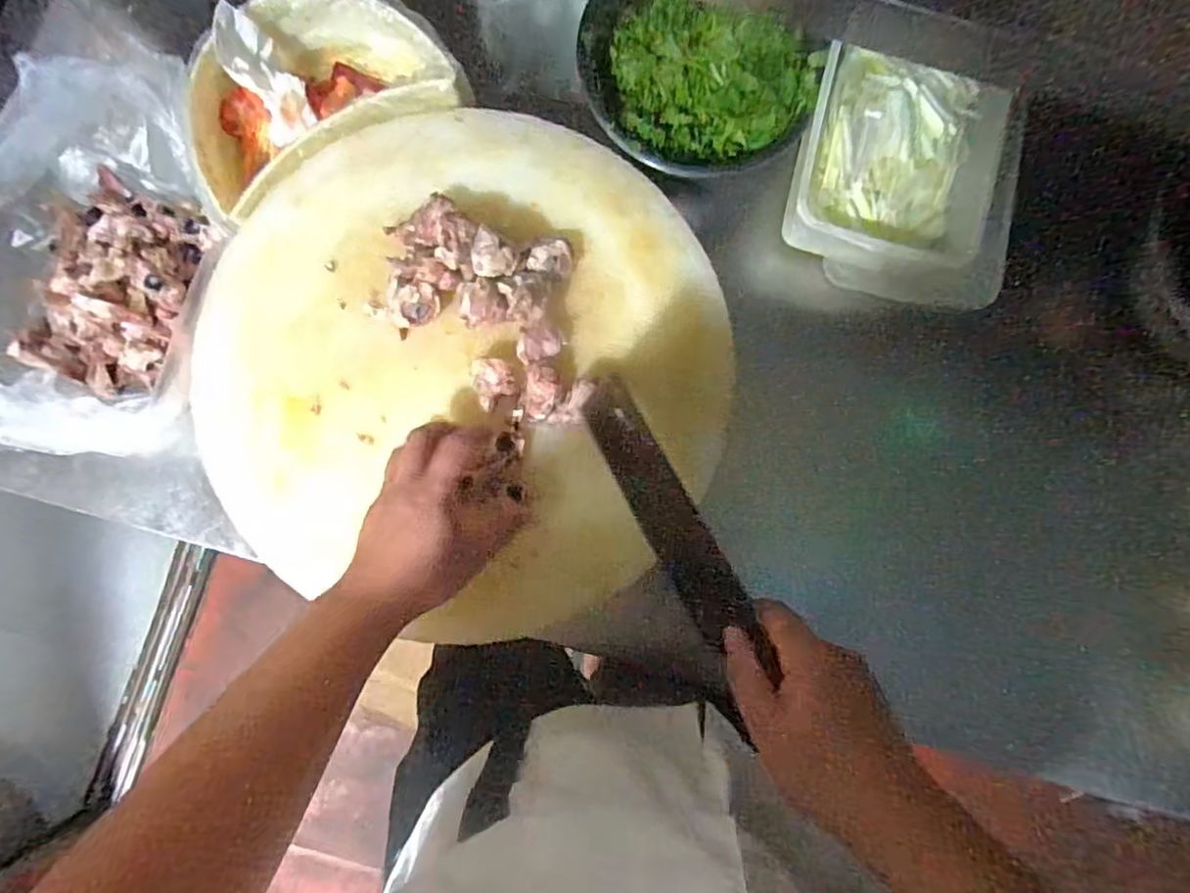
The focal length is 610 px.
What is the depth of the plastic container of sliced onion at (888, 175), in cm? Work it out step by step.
Edge pixels: (944, 70), (881, 299)
Actual span: about 22.4 cm
Span in the image = sqrt((944 - 881)^2 + (299 - 70)^2) = 238 px
Depth = focal length * actual span / span in the image = 610 * 22.4 / 238 = 57.4 cm
